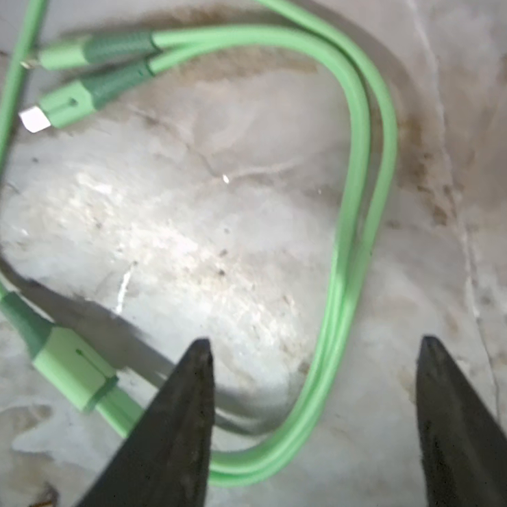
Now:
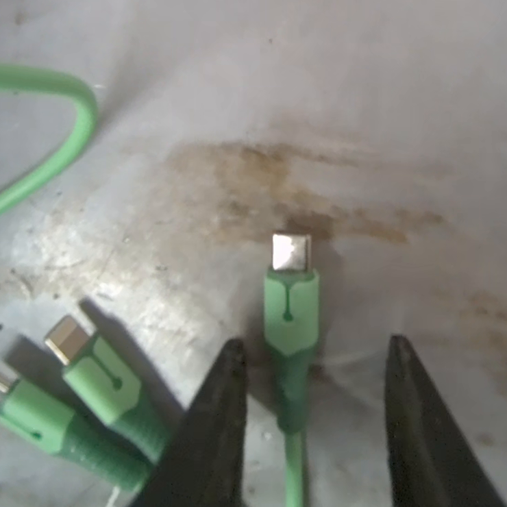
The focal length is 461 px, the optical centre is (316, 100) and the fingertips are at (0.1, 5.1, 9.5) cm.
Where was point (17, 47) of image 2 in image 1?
out of view
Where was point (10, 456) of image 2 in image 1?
[51, 256]
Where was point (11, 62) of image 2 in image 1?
out of view
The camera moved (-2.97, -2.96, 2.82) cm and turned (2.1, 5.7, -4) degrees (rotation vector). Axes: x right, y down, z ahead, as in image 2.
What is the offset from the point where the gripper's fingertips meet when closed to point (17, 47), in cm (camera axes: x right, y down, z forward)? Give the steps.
Match in image 1: out of view, so can't triangulate
Depth by eye: about 9.1 cm
Right of the camera = (x - centre x) * depth / focal length = (17 - 316) * 9.1 / 461 = -5.9 cm
Down from the camera = (y - centre y) * depth / focal length = (47 - 100) * 9.1 / 461 = -1.0 cm
Offset = (right, down, depth) - fingertips = (-5.9, -1.0, 9.1) - (0.1, 5.1, 9.5) = (-6.0, -6.1, -0.4) cm
Between the fingers? no
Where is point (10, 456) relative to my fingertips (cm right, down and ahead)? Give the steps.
Match in image 1: (51, 256)
Lens distortion: small
With the camera's turn undone = (51, 256) rotated by (-2.1, -5.7, 4) degrees = (-30, 264)
Disparity in y = 264 - 456 = -192 px
Pixels from centre = 264 - 100 = 164 px
Depth = (focal length * move down - pixels from centre * move ahead) / disparity = (461 * (-2.96) - 164 * 2.82) / (-192) = (-1364.56 - 462.48) / (-192) = -1827.04 / (-192) = 9.5 cm
Right of the camera: about -6.3 cm
Down from the camera: about 6.8 cm
Offset = (right, down, depth) - fingertips = (-6.3, 6.8, 9.5) - (0.1, 5.1, 9.5) = (-6.4, 1.7, 0.0) cm
Between the fingers? no
